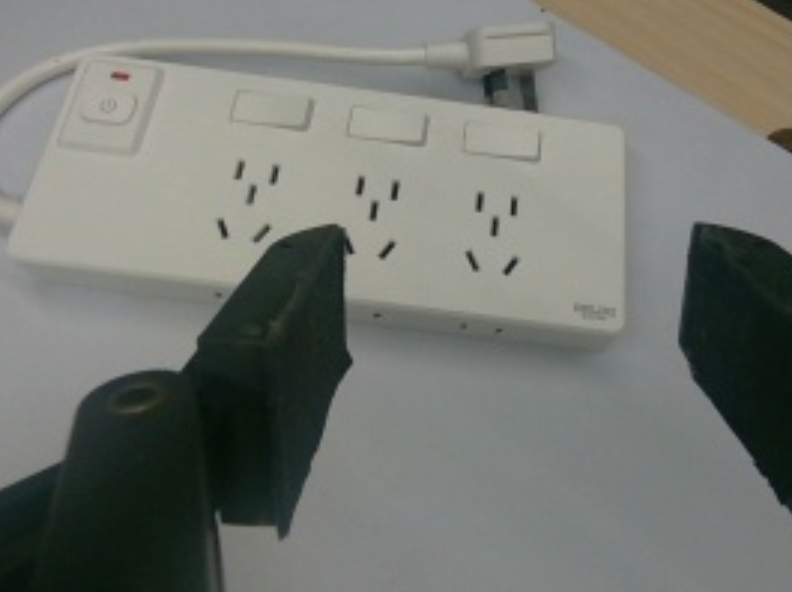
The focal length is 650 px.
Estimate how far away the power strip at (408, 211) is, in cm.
23.4
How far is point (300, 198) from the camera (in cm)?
23.5
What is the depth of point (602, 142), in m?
0.255
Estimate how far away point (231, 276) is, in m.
0.222
